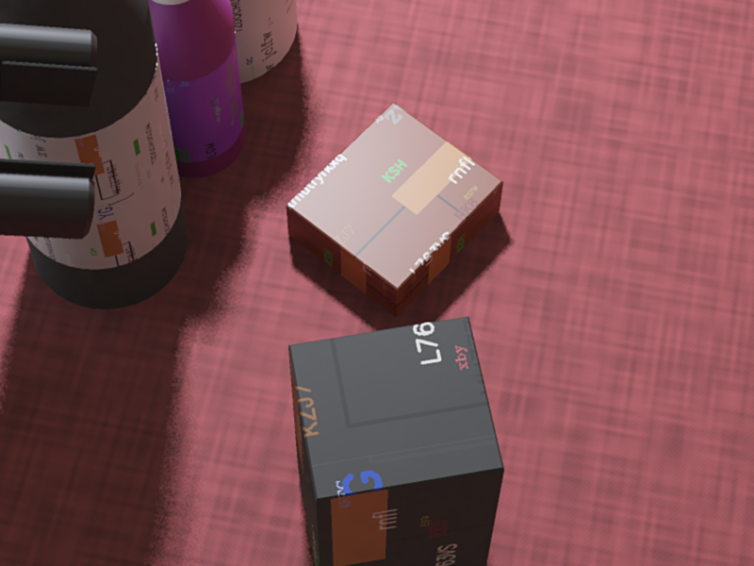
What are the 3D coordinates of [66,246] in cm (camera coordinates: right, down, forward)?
(-14.0, -1.6, 79.9)

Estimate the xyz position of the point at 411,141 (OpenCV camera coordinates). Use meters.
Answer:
(0.017, -0.069, 0.863)

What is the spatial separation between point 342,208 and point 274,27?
4.17 inches

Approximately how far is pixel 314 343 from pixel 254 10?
0.225m

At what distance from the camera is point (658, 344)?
844 millimetres

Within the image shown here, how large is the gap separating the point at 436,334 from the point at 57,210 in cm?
26.9

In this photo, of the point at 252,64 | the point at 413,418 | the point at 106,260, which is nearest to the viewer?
the point at 413,418

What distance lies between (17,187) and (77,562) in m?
0.369

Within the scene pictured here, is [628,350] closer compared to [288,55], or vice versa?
[628,350]

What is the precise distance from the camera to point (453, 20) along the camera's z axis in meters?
0.933

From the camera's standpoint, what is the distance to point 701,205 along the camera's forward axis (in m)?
0.881

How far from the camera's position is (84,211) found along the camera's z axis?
459 mm

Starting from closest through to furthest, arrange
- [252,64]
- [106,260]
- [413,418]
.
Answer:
[413,418], [106,260], [252,64]

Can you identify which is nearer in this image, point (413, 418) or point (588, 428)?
point (413, 418)

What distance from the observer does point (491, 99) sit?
2.983 ft

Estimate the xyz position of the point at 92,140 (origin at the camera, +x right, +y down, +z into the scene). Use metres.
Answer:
(-0.116, -0.058, 0.724)

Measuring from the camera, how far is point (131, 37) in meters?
0.694

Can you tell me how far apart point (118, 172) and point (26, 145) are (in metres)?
0.042

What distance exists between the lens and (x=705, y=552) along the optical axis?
2.608 ft

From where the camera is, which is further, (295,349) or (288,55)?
(288,55)

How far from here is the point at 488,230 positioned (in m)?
0.873

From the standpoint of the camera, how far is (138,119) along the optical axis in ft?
2.406

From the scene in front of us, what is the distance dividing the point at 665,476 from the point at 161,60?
29.6 cm
